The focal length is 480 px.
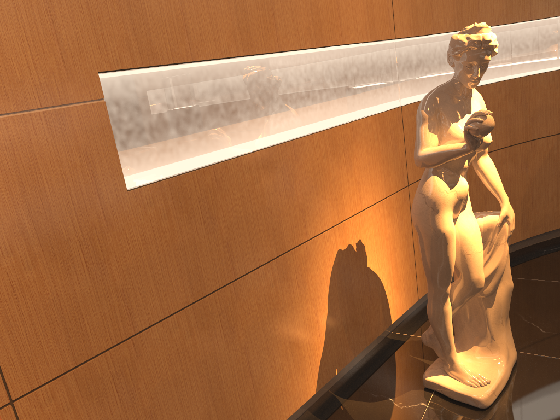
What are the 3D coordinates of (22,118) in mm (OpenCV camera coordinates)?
(-762, -271, 1437)

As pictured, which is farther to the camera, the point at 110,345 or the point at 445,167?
the point at 445,167

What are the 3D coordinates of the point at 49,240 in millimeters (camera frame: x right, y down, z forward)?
(-722, 95, 1519)

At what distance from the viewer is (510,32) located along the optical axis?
364 centimetres

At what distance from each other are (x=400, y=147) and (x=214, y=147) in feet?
4.91

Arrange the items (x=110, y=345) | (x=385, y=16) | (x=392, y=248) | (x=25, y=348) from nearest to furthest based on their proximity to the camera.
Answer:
(x=25, y=348) → (x=110, y=345) → (x=385, y=16) → (x=392, y=248)

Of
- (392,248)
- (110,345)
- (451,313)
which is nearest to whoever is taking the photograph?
(110,345)

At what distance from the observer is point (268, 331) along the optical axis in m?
2.28

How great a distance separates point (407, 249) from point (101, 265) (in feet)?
7.02

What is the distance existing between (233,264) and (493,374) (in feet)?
5.01

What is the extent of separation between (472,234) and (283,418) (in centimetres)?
131

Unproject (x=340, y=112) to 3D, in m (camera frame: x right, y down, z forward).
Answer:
(0.33, -0.52, 2.59)

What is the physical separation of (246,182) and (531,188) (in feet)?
9.68

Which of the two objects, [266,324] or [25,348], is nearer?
[25,348]

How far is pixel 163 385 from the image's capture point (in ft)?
6.14

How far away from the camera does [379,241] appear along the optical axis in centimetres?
296

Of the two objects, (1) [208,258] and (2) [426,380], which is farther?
(2) [426,380]

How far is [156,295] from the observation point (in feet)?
5.96

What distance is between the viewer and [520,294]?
3454 millimetres

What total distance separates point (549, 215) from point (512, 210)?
205 centimetres

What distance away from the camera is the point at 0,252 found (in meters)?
1.42

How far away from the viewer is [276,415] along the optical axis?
2.37 metres

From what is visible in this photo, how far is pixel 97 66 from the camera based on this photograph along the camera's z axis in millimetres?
1591
